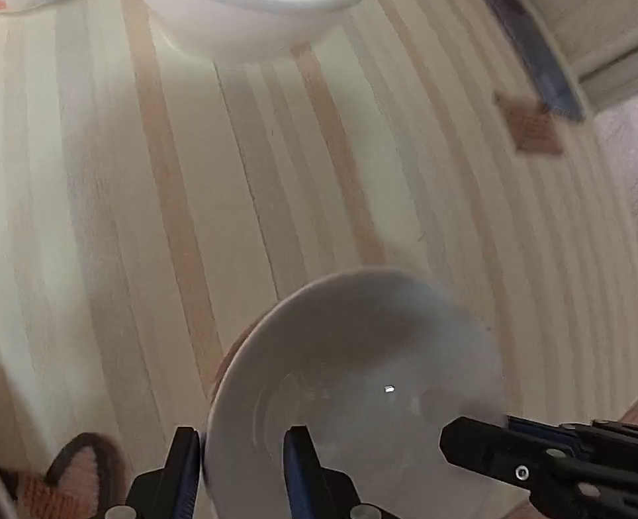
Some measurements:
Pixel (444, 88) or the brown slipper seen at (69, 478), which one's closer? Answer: brown slipper seen at (69, 478)
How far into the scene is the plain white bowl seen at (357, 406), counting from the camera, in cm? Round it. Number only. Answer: 16
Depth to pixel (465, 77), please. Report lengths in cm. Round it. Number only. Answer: 25
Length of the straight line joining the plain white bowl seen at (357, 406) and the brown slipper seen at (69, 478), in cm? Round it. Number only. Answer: 12
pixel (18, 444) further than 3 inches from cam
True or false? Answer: true
